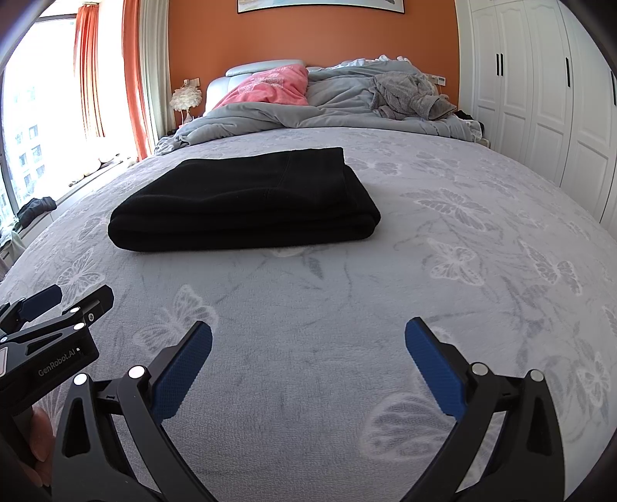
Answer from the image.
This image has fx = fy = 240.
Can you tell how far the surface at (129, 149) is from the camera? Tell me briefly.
It's roughly 1.407 metres from the lens.
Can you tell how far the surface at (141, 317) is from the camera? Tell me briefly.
It's roughly 0.156 metres from the lens.
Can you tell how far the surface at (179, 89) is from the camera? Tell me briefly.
It's roughly 1.539 metres from the lens.
